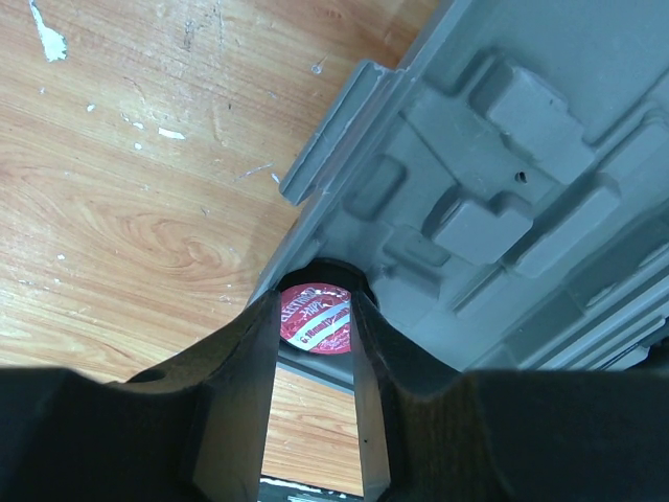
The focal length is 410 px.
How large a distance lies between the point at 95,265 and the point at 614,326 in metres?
0.22

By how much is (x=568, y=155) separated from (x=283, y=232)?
10.4 centimetres

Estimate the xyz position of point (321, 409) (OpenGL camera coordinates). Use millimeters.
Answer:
(-6, -92, -231)

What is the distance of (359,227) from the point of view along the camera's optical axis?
5.81 inches

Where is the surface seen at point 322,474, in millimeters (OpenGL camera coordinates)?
(-6, -154, -274)

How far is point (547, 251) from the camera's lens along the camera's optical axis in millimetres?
155

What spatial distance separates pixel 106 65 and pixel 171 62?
2.1 centimetres

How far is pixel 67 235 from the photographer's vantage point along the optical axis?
16.3 centimetres

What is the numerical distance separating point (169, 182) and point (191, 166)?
1.1 centimetres

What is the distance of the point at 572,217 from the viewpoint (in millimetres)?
146

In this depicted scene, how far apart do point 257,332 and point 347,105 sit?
70mm

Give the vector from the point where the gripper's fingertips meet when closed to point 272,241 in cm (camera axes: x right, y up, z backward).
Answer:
(-1.7, 2.2, -1.6)

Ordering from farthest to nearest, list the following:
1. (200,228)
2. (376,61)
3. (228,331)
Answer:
(200,228) → (376,61) → (228,331)

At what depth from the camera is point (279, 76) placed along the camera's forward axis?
12.9cm

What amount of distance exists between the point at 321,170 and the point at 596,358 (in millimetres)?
146

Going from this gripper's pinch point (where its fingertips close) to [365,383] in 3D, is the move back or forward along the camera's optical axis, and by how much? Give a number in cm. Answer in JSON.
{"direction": "back", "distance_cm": 5.8}

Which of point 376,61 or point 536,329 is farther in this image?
point 536,329

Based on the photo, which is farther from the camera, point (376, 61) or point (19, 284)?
point (19, 284)

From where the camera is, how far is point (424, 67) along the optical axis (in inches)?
4.59

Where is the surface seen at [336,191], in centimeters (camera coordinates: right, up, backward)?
(0.2, 1.9, -13.4)

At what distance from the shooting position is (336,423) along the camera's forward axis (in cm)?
23.9

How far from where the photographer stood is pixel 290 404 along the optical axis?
228mm

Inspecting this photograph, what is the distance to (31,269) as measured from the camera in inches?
6.83

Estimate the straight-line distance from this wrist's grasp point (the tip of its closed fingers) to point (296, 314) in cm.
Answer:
1.2

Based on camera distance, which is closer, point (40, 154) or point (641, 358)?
point (40, 154)

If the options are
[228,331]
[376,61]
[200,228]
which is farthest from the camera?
[200,228]

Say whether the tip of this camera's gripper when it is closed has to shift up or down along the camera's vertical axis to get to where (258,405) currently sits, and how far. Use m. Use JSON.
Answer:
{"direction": "down", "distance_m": 0.023}
